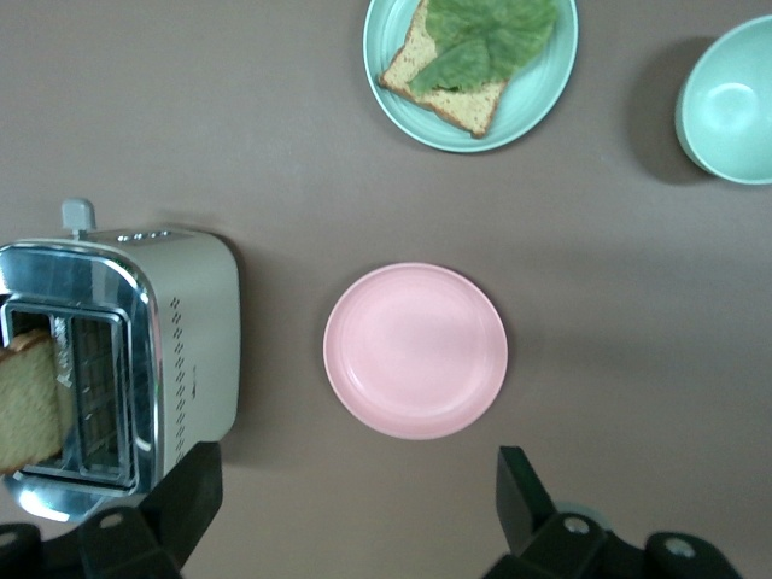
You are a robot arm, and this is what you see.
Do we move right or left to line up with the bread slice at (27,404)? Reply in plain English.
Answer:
From the hand's current position, the bread slice at (27,404) is to the left.
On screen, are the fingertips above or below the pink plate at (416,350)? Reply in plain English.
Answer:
The fingertips appear below the pink plate at (416,350) in the photo.
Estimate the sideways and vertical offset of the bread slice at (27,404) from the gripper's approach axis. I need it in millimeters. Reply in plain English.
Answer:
Aligning the claw with the bread slice at (27,404) in the gripper frame takes 282 mm to the left and 45 mm down.
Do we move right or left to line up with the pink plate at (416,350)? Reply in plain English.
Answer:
From the hand's current position, the pink plate at (416,350) is to the right.
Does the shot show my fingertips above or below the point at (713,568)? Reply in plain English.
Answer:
The fingertips appear above the point at (713,568) in the shot.
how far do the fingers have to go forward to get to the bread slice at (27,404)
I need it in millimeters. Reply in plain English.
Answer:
Along the gripper's pointing direction, the bread slice at (27,404) lies ahead of the fingertips by 206 mm.
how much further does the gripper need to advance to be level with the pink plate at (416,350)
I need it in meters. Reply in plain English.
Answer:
The approach-axis offset between the TCP and the pink plate at (416,350) is 0.359 m.
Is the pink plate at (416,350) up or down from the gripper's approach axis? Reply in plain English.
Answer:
For pointing at the pink plate at (416,350), the required vertical shift in the tool frame is down.
